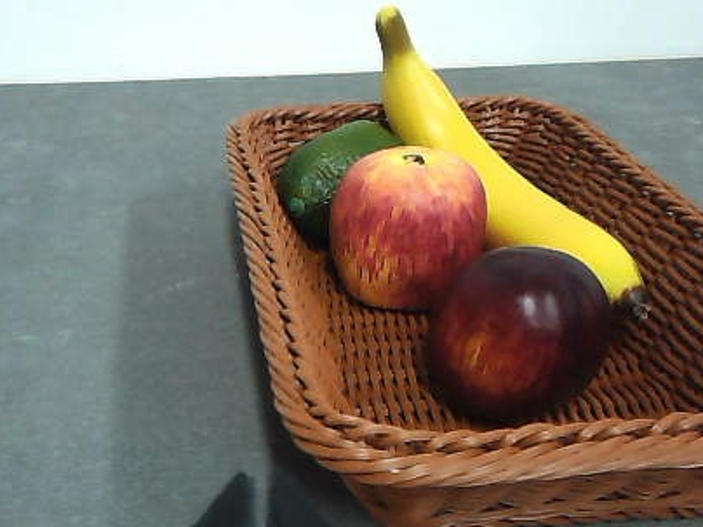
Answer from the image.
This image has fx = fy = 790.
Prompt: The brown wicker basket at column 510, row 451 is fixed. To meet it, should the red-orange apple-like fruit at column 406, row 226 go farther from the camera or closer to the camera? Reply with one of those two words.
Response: Closer.

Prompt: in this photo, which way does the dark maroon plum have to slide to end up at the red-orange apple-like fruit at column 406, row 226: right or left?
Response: Left.

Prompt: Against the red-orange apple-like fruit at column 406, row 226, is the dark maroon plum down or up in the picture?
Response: Down.

